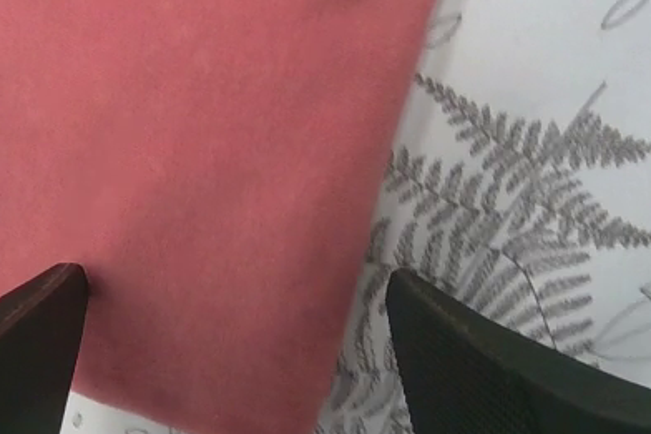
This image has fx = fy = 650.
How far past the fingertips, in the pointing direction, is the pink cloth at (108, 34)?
33 millimeters
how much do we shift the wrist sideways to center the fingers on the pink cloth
26 millimeters left
